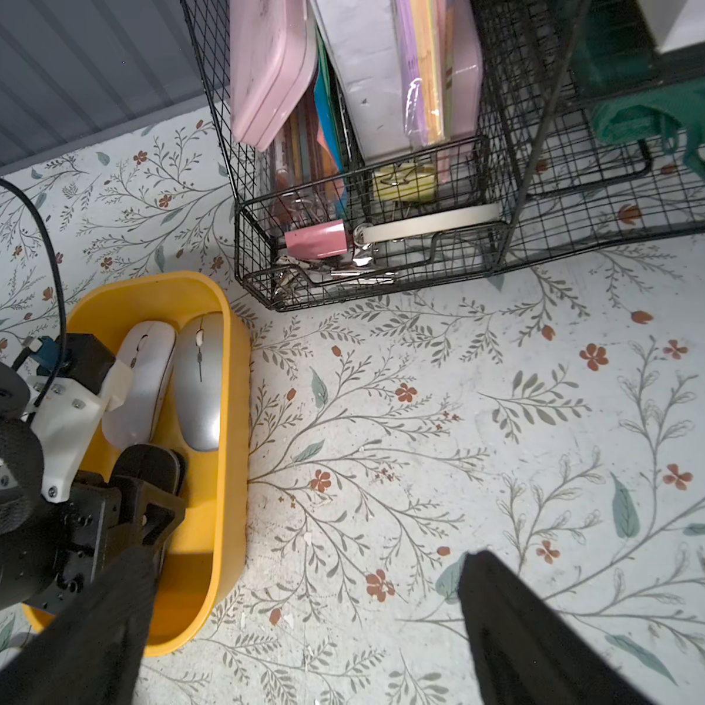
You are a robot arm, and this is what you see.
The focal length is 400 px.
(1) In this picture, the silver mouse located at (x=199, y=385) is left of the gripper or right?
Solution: left
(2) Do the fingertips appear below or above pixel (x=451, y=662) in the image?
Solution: above
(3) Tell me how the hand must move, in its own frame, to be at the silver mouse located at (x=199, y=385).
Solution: 9.5 cm left; 8.7 cm down; 21.6 cm forward
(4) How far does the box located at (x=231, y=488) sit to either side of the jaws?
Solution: 5.7 cm left
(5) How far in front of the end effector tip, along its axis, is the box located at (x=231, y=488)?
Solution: 14.3 cm
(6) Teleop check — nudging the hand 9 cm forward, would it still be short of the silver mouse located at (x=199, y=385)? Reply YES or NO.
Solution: YES
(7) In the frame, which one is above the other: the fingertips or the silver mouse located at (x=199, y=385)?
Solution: the silver mouse located at (x=199, y=385)
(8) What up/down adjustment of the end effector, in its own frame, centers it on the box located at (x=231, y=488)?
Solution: 12.0 cm down
